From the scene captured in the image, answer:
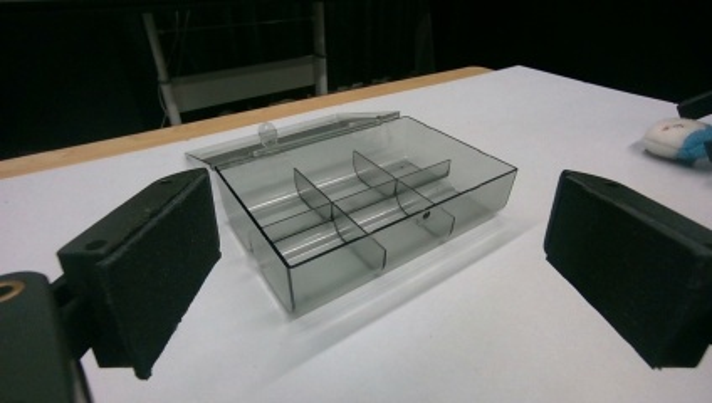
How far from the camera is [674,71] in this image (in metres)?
0.81

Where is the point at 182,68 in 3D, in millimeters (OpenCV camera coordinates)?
(-820, -631, 1708)

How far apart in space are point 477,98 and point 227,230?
423mm

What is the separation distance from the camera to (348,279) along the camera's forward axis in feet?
0.70

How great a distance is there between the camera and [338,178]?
327 millimetres

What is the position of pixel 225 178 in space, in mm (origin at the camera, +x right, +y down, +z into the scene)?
(-89, -16, 248)

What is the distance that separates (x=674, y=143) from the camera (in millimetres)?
357

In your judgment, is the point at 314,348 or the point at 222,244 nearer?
the point at 314,348

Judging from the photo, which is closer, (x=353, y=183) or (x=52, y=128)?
(x=353, y=183)

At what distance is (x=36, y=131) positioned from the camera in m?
1.53

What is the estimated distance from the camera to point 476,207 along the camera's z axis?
25.8 centimetres

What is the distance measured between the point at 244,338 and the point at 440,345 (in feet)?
0.35

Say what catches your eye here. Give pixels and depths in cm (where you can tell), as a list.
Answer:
- plush [677, 138]: 35.5 cm
- clear grey compartment box [361, 202]

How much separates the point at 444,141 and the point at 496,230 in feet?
0.29

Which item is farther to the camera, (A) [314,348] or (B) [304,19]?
(B) [304,19]

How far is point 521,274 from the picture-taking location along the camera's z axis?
240mm

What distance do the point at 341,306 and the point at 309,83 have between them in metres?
1.90

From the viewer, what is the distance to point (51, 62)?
1.42 metres
